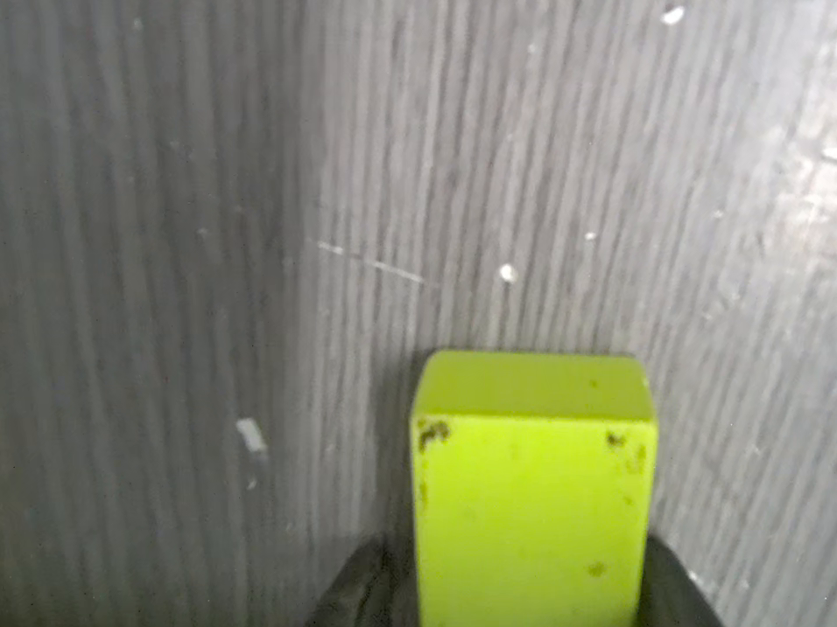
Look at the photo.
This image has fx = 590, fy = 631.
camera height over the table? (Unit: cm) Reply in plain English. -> It's 7.3 centimeters up.
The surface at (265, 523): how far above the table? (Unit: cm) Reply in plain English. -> Its height is 0.0 centimeters.
